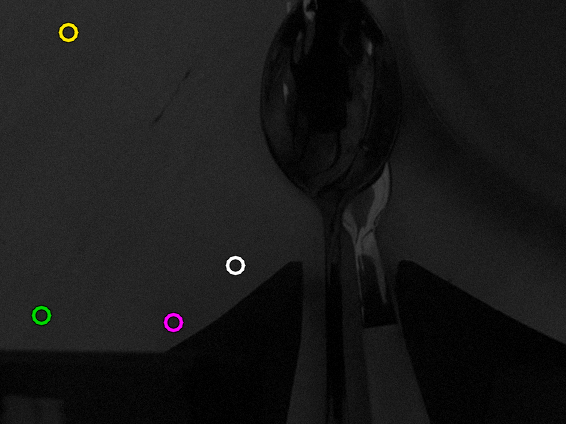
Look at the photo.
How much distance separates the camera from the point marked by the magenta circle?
about 4 inches

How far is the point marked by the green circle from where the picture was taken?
about 5 inches

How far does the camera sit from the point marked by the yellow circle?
about 5 inches

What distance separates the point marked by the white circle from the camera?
about 4 inches

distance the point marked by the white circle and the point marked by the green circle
about 2 inches

